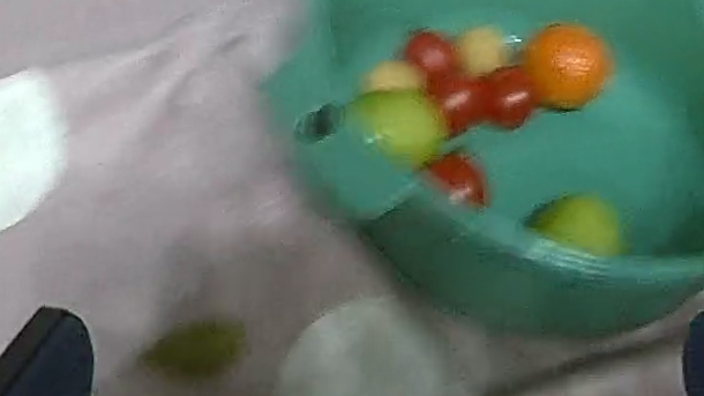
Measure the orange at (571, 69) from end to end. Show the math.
Physical size ~ 4.1 cm
Endpoints: (549, 25), (587, 101)
Size in the image = sqrt((587 - 549)**2 + (101 - 25)**2) = 85 px
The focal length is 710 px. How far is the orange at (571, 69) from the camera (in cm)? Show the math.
Distance from the camera = focal length * physical size / size in the image = 710 * 4.1 / 85 = 34.2 cm
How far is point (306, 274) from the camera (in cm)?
23.2
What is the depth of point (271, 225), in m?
0.242
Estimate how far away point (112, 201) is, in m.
0.257
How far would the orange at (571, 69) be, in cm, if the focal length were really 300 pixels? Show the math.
Distance from the camera = focal length * physical size / size in the image = 300 * 4.1 / 85 = 14.5 cm
